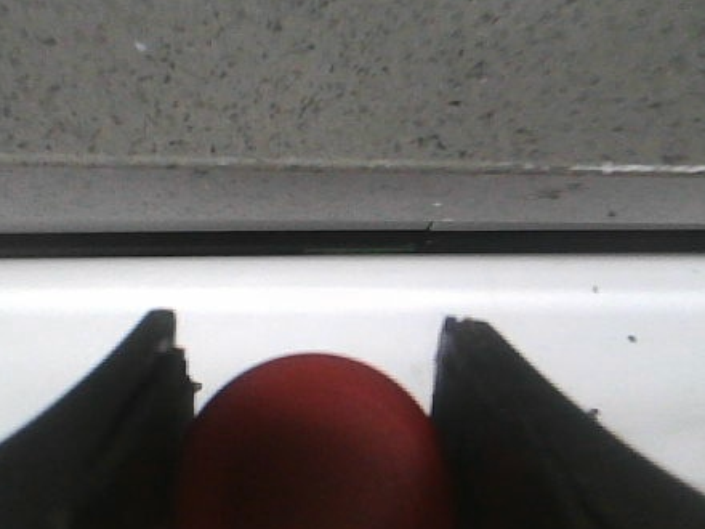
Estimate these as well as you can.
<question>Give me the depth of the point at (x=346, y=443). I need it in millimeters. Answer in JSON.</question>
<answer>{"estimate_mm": 106}</answer>
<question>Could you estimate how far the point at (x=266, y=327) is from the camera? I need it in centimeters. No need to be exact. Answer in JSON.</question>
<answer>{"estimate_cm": 29}</answer>
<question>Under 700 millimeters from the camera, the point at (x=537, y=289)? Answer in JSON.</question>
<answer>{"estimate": true}</answer>
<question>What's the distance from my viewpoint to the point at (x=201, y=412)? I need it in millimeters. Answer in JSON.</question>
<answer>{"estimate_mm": 110}</answer>
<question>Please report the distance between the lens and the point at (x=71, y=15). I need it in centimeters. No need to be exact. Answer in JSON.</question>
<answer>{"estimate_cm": 21}</answer>
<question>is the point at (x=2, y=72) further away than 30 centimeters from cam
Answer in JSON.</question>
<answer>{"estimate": false}</answer>
